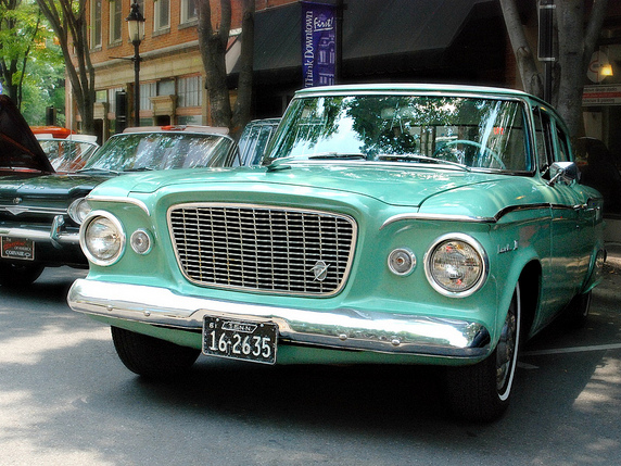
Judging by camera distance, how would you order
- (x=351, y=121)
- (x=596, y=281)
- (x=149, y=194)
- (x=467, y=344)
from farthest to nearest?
1. (x=596, y=281)
2. (x=351, y=121)
3. (x=149, y=194)
4. (x=467, y=344)

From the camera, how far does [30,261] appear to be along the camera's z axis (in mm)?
7982

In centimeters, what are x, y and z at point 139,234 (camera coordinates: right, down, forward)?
(-93, 1, 482)

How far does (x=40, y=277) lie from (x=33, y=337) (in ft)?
11.3

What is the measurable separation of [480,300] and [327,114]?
217 centimetres

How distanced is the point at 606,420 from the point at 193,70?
927 inches

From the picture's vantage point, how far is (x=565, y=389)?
568cm

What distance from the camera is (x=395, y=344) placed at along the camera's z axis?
4.07m

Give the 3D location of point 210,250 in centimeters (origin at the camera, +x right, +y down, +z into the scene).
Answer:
(-53, 9, 466)

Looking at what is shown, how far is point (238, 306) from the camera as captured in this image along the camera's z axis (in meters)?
4.43

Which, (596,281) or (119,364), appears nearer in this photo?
(119,364)

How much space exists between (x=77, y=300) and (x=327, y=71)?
1025 centimetres

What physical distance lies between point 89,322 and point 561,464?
4365mm

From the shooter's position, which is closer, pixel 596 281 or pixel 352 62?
pixel 596 281

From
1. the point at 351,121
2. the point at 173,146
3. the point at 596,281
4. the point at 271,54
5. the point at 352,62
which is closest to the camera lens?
the point at 351,121

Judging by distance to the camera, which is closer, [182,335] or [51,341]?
[182,335]

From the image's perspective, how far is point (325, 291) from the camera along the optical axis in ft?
14.4

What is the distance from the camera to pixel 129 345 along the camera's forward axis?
5215 mm

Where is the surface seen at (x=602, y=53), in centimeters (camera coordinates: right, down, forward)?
(467, -287, 1422)

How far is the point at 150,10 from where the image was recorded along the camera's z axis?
30.0m

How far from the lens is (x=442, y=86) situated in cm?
582

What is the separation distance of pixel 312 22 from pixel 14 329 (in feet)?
29.1

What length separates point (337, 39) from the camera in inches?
533
